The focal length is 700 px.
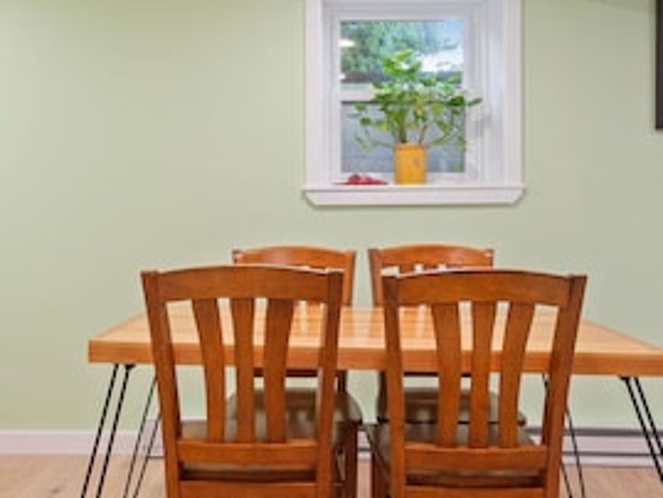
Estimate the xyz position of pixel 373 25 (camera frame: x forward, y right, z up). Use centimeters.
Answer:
(328, 19, 105)

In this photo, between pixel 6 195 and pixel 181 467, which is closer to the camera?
pixel 181 467

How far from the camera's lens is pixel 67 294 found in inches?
121

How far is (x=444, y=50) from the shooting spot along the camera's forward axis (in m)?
3.32

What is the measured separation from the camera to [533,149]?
309 centimetres

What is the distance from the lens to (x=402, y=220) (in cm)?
310

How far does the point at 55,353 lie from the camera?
3.08 meters

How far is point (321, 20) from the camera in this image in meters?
3.09

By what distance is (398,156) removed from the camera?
313 centimetres

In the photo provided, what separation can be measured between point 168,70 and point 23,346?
1382 mm

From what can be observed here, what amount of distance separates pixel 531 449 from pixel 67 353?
2.22 m

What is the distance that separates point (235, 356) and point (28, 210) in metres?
1.97

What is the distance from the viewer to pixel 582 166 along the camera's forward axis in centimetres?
310

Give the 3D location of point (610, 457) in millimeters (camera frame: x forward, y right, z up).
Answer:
(3056, 1176, -881)

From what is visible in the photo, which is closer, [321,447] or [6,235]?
[321,447]

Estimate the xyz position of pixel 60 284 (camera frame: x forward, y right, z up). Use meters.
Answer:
(3.07, -1.20, -0.16)

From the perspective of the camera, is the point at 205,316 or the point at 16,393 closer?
the point at 205,316

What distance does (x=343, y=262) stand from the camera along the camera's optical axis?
247 cm

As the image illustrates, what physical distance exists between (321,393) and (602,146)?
2.12 m

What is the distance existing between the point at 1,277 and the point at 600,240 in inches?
104

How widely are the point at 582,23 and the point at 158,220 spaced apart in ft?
6.70
